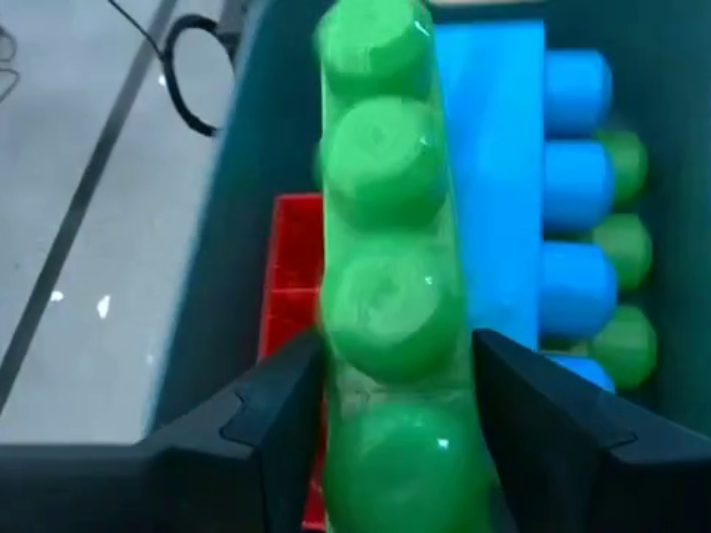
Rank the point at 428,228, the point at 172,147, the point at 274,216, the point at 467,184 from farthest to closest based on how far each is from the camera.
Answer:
the point at 172,147
the point at 274,216
the point at 467,184
the point at 428,228

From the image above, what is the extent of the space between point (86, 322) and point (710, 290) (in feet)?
4.858

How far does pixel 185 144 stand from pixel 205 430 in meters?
1.494

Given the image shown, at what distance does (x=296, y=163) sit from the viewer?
164mm

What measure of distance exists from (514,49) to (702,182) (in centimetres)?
6.4

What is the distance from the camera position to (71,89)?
1.646 m

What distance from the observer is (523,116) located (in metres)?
0.130

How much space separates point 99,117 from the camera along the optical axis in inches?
61.65

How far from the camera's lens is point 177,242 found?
4.349ft

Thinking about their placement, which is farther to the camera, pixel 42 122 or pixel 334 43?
pixel 42 122

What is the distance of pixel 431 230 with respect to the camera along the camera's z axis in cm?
9.7

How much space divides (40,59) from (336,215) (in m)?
2.142

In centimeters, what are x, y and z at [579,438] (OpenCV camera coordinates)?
(3.0, 2.3, 6.3)

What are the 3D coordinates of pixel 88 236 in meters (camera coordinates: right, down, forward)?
(-0.795, -0.090, 1.423)

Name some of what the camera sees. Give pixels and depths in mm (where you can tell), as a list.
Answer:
- blue brick (502, 176): 126 mm
- long green four-stud brick (384, 222): 95 mm
- red brick (294, 282)

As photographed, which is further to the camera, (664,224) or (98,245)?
(98,245)

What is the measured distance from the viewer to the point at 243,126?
5.41 inches

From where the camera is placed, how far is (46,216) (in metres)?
1.498
